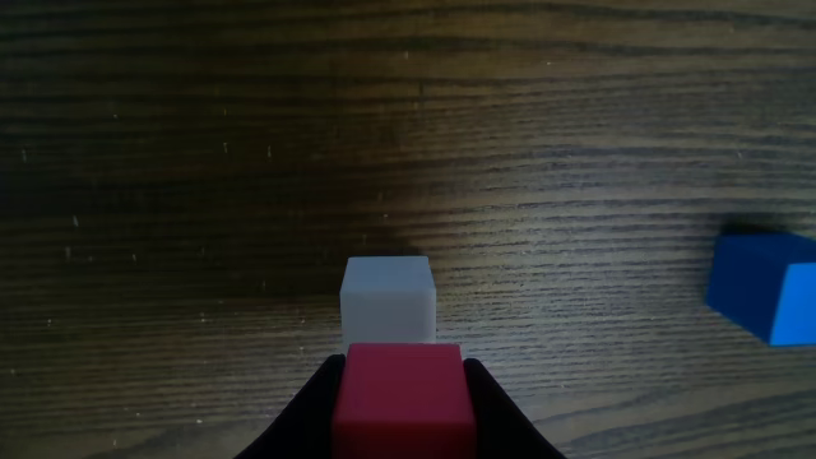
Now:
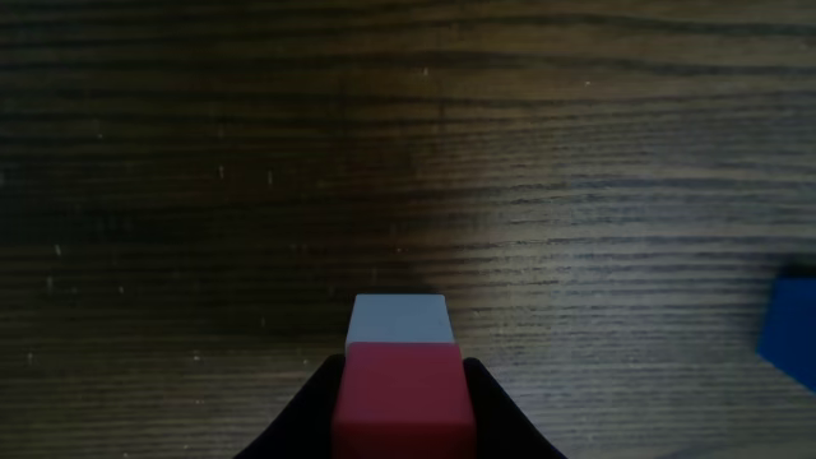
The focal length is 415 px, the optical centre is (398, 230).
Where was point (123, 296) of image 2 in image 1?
[135, 263]
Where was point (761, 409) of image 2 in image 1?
[711, 355]
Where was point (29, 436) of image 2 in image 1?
[49, 398]
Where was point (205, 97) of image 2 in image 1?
[210, 79]
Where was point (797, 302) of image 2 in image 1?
[734, 254]
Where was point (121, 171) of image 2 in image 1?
[134, 148]
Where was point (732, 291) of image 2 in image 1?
[682, 248]
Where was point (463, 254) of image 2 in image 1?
[443, 218]
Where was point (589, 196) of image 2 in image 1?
[554, 164]
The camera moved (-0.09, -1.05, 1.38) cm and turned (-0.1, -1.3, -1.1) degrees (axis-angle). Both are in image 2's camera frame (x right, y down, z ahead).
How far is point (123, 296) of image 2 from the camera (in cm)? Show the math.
Same point in image 1: (135, 263)
Lens distortion: small
Corrected for the turn = (135, 263) rotated by (0.1, 1.3, 1.1) degrees = (147, 257)
Parallax in y = 257 - 296 = -39 px
Pixels from centre = 257 - 230 = 27 px
Depth = (focal length × move down - pixels from centre × move ahead) / parallax = (415 × (-1.05) - 27 × 1.38) / (-39) = (-435.75 - 37.26) / (-39) = -473.01 / (-39) = 12.1 cm
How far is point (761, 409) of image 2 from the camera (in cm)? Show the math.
Same point in image 1: (711, 355)
Lens distortion: small
Corrected for the turn = (711, 355) rotated by (0.1, 1.3, 1.1) degrees = (723, 363)
Parallax in y = 363 - 409 = -46 px
Pixels from centre = 363 - 230 = 133 px
Depth = (focal length × move down - pixels from centre × move ahead) / parallax = (415 × (-1.05) - 133 × 1.38) / (-46) = (-435.75 - 183.54) / (-46) = -619.29 / (-46) = 13.5 cm
